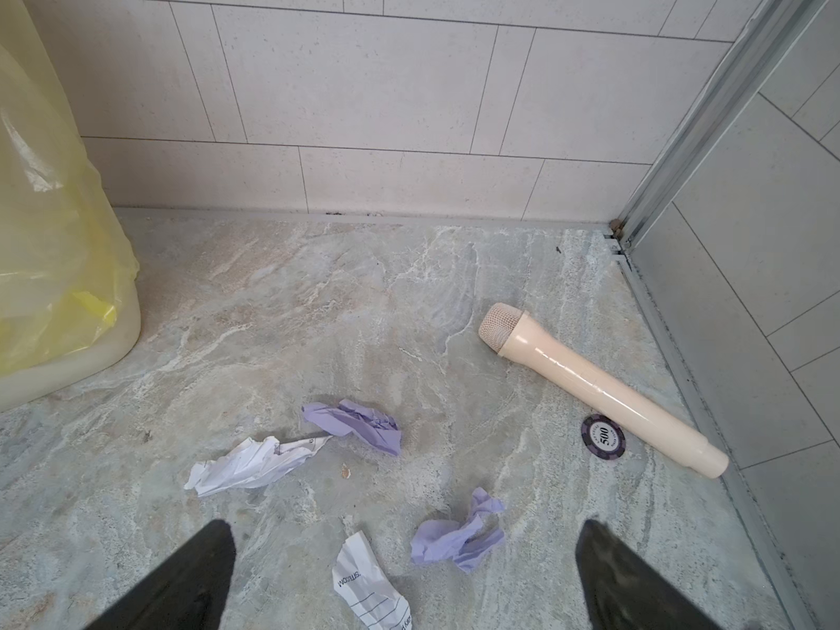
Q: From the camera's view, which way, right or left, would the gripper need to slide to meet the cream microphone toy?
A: Right.
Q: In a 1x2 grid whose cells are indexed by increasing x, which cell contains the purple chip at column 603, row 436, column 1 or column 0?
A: Column 1.
